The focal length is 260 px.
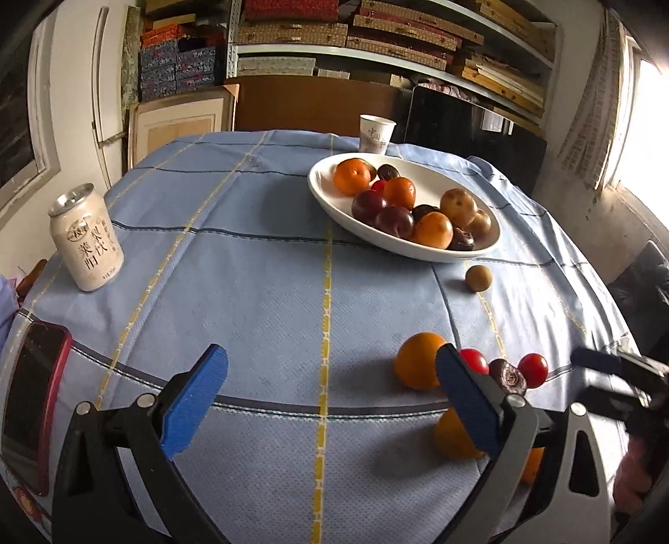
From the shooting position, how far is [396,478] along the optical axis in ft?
0.369

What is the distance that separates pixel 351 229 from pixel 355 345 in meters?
0.111

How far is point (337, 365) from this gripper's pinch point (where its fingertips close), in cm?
4.5

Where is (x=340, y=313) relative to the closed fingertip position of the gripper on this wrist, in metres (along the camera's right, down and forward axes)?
(0.008, -0.006, 0.068)

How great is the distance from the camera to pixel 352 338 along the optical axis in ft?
0.602

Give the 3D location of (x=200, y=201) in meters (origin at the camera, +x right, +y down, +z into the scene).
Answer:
(-0.168, -0.097, 0.292)

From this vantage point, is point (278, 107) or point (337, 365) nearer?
point (337, 365)

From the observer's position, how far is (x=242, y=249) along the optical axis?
0.237 m

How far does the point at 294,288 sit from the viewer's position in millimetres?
211

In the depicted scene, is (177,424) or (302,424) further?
(302,424)

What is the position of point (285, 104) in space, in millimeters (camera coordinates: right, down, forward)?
(-225, -847, 1056)

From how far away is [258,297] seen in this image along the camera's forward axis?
19.9 centimetres

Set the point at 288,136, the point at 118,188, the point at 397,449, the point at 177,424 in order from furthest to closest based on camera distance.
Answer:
the point at 288,136 > the point at 118,188 > the point at 397,449 > the point at 177,424

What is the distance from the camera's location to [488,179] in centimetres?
51.7

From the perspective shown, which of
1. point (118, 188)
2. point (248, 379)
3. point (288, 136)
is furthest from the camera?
point (288, 136)

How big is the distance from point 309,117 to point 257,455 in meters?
1.335

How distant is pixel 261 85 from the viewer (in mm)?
984

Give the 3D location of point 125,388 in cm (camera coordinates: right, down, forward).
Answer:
(-14.3, 7.8, 12.3)

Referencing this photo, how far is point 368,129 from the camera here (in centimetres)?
43.8

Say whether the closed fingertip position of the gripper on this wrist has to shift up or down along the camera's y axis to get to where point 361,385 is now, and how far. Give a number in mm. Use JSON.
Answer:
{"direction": "down", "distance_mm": 37}

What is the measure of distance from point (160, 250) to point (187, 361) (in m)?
0.135

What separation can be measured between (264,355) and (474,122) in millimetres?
1463

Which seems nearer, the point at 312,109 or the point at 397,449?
the point at 397,449

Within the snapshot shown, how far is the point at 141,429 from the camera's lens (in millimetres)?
49

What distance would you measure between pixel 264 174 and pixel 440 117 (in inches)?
44.33

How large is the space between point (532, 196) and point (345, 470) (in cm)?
187.4

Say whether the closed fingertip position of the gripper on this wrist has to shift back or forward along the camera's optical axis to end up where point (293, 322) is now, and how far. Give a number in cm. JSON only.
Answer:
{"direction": "forward", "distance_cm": 5.7}
